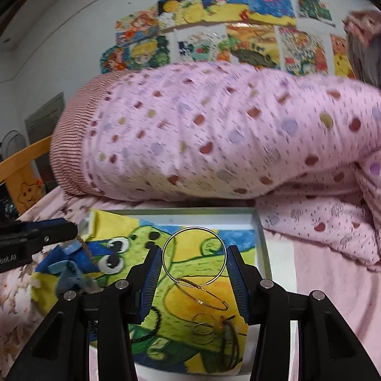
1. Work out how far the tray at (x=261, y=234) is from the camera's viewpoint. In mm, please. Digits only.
245
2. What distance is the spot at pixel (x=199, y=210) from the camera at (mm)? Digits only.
313
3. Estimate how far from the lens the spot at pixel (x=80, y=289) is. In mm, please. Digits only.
198
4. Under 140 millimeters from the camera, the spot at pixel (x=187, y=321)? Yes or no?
no
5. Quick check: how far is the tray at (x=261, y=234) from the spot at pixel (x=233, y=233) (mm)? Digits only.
56
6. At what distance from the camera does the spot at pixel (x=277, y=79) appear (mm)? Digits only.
235
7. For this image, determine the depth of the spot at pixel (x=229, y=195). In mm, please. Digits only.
279
